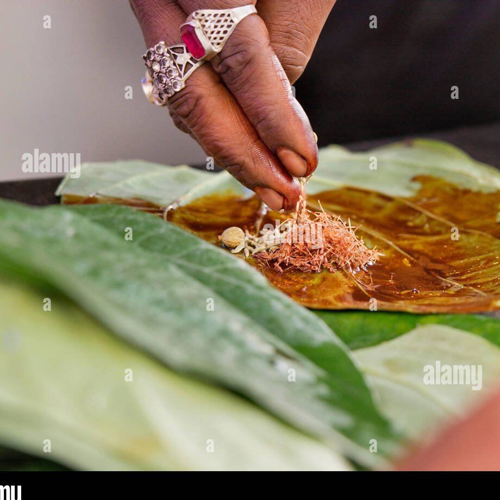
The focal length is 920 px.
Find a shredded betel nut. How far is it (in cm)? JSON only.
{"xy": [305, 243], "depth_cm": 27.4}
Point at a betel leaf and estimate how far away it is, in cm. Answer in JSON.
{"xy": [393, 213], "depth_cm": 32.2}
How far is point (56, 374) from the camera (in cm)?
18.5
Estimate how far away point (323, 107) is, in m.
0.472
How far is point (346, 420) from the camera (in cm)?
18.5
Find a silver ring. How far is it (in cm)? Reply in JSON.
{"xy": [211, 30], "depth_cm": 25.5}
